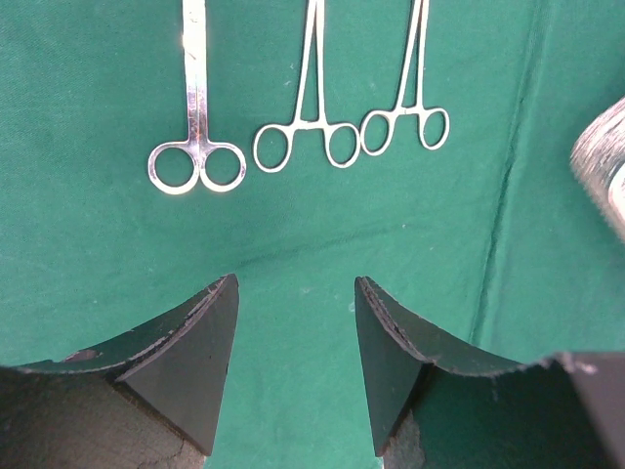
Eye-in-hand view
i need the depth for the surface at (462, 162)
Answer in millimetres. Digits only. 287
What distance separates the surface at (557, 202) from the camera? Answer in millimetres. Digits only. 348
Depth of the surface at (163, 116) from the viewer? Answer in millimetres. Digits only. 198
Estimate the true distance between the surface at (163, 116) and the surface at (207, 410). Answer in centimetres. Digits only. 15.1
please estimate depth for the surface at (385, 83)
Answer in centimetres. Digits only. 23.8
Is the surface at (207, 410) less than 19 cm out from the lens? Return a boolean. true
